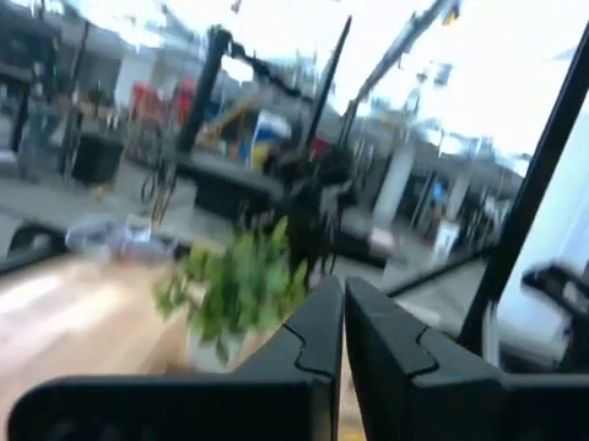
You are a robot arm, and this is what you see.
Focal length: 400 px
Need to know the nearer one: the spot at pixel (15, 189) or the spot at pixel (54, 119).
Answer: the spot at pixel (15, 189)
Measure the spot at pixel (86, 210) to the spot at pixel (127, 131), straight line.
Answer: approximately 1.16 meters
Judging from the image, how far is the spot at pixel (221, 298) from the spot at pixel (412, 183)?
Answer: approximately 3.67 meters
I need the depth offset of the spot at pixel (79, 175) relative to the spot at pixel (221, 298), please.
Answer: approximately 3.25 meters
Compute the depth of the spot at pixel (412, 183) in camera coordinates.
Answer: approximately 3.84 meters
